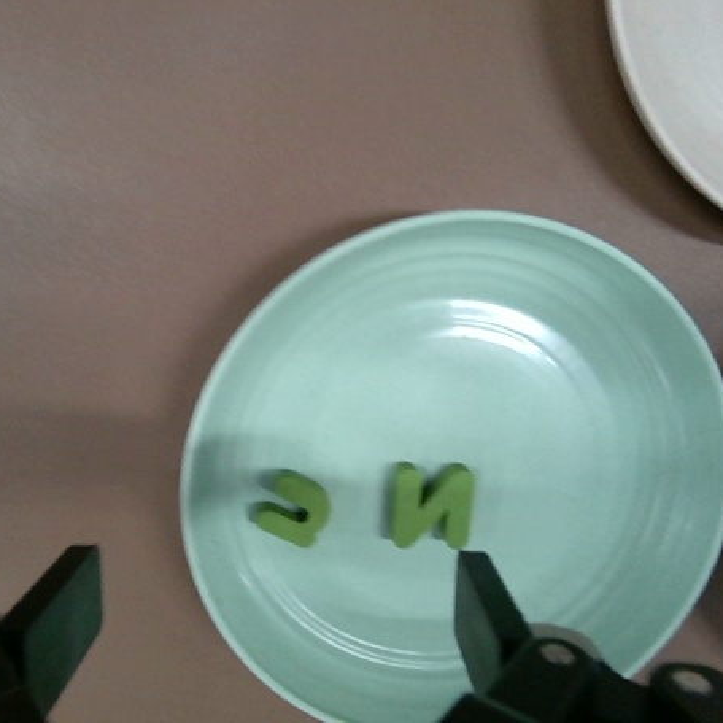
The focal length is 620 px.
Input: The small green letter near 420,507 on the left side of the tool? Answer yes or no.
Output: No
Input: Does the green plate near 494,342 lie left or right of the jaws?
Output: right
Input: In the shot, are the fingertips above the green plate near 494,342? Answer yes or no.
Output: No
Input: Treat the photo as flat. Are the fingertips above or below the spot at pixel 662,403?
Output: Below
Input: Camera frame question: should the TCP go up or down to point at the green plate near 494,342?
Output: up
